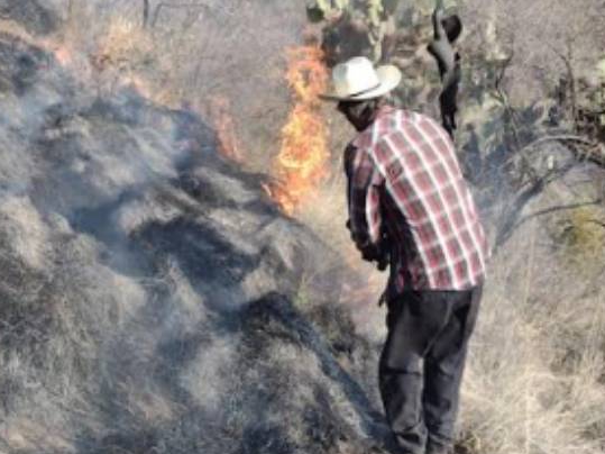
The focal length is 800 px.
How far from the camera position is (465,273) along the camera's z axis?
3639 millimetres

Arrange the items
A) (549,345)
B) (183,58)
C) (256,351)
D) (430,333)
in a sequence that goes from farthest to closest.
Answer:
(183,58)
(549,345)
(256,351)
(430,333)

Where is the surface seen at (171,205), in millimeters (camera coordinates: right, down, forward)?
(-1058, -176, 6456)

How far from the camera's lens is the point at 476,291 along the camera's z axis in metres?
3.75

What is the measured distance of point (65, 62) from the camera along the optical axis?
9.57 meters

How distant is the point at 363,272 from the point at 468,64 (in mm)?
4056

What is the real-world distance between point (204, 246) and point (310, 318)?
1014 millimetres

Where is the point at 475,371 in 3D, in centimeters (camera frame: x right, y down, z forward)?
(111, 92, 511)

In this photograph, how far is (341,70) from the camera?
3.70 meters

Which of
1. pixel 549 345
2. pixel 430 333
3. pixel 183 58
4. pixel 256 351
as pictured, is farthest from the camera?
pixel 183 58

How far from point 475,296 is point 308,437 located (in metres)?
1.12

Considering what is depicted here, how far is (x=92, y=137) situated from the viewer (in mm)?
7476

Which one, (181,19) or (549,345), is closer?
(549,345)

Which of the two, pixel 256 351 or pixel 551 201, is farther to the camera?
pixel 551 201

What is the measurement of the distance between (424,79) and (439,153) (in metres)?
6.00

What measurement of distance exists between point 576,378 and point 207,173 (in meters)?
3.76

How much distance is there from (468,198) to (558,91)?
141 inches

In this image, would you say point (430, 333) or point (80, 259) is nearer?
point (430, 333)

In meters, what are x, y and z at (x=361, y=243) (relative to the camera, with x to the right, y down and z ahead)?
(0.28, 0.08, 3.74)

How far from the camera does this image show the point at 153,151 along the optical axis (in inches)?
308

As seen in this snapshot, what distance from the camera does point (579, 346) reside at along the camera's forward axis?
6.05 m

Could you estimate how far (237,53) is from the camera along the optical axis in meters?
10.5

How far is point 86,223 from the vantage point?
595cm
